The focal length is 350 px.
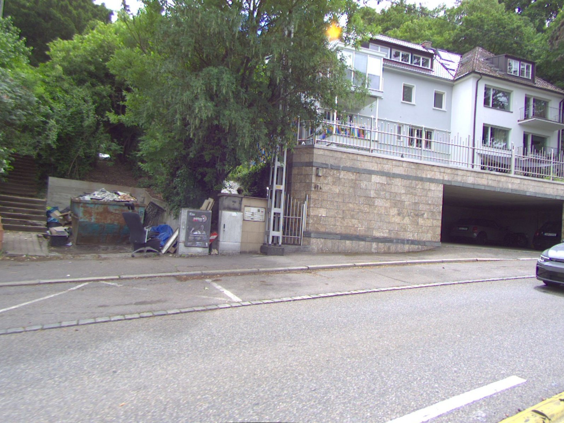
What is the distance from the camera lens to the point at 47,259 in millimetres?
7134

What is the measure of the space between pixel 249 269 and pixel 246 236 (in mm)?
2390

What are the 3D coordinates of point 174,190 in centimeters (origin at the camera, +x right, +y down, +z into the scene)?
(-360, -66, 1139)

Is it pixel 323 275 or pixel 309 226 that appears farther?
pixel 309 226

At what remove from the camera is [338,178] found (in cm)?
1167

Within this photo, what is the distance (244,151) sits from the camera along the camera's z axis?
868cm

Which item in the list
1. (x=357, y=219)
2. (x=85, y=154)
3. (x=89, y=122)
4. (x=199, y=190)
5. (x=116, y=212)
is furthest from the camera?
(x=85, y=154)

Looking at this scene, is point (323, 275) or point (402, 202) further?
point (402, 202)

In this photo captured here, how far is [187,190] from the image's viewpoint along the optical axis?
34.6 ft

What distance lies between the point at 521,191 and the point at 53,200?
18430 millimetres

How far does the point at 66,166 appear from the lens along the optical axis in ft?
43.9

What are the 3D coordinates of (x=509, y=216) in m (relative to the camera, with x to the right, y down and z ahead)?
(14.69, 0.32, 23.38)

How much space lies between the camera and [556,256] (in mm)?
8003

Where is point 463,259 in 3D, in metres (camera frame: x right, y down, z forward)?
(5.61, 1.44, 11.10)

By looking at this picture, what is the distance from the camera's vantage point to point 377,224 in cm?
1220

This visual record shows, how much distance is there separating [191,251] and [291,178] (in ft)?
14.0

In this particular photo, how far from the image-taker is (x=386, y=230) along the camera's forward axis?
40.4ft

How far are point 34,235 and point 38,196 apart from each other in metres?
3.72

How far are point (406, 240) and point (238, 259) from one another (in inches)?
268

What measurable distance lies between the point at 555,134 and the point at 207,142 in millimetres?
38931

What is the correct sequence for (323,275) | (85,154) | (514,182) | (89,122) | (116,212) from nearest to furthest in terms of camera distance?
(323,275) → (116,212) → (89,122) → (514,182) → (85,154)

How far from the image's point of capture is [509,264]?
1084 centimetres

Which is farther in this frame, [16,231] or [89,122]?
[89,122]
